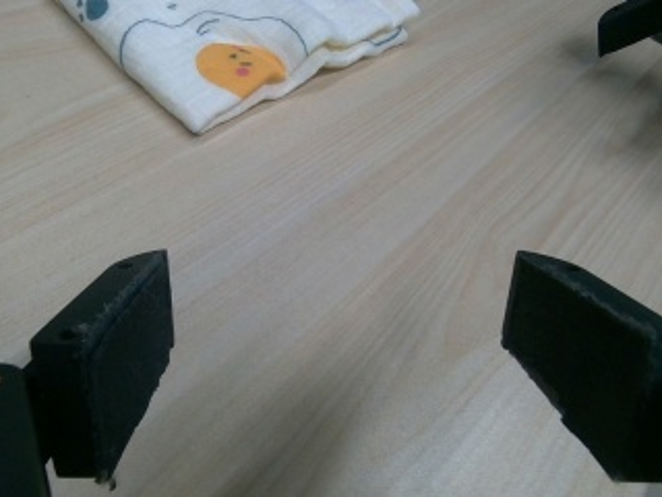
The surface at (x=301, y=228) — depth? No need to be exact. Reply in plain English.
Maybe 161 millimeters.
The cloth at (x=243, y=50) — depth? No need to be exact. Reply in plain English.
Maybe 187 millimeters.
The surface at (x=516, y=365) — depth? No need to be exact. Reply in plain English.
Maybe 155 millimeters.
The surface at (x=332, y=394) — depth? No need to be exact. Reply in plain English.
Maybe 133 millimeters.
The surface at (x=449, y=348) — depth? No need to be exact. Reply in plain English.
Maybe 152 millimeters.
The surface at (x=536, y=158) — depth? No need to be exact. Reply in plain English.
Maybe 220 millimeters.
